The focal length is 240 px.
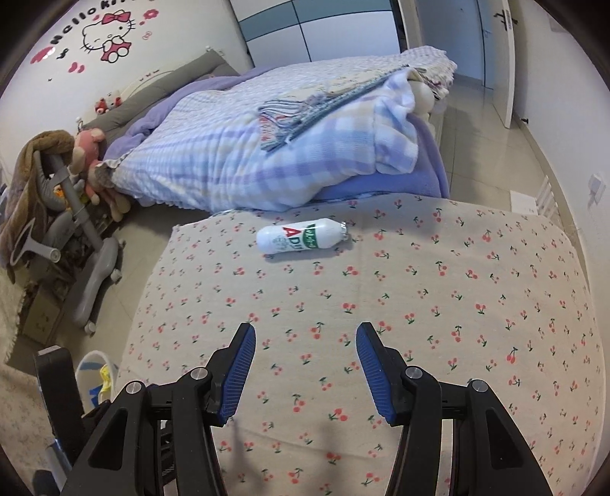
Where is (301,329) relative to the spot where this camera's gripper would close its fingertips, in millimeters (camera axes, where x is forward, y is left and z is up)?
(117, 7, -28)

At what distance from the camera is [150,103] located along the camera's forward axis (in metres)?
1.13

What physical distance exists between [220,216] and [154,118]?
1.26 m

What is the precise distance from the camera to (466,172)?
2.737 ft

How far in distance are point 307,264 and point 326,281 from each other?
0.04 meters

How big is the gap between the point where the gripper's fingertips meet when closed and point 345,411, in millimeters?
116

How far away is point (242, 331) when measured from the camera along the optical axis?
0.11 m

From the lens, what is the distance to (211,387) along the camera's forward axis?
7.0cm

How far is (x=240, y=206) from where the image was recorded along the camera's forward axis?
0.40m

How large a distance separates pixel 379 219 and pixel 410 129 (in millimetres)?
127

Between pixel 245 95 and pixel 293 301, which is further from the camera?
pixel 245 95

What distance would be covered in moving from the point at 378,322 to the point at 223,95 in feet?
4.38

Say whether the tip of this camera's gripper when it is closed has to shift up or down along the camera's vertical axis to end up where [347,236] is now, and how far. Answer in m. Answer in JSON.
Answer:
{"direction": "up", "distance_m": 0.075}

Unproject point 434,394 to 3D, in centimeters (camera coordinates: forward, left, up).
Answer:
(6.0, -4.2, -4.1)

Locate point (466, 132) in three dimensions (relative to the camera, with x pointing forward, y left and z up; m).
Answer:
(1.030, -0.997, 0.846)

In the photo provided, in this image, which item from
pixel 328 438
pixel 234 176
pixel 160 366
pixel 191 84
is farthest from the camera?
pixel 191 84

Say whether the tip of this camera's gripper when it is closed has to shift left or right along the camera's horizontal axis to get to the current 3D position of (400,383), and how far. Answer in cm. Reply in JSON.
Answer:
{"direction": "right", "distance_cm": 3.1}

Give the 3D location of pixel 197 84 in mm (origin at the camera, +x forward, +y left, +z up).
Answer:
(1122, 758, 1275)

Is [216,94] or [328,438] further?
[216,94]

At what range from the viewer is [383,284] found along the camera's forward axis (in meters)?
0.25

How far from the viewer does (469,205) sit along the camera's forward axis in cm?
26.1

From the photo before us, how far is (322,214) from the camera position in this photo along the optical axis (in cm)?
33.3

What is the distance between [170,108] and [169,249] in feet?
4.00

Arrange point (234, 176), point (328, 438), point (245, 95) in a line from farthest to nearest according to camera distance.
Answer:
point (245, 95)
point (234, 176)
point (328, 438)

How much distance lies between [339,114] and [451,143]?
1.18 m

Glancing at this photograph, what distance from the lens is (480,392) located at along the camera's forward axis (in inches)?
2.21

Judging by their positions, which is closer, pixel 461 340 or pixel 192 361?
pixel 461 340
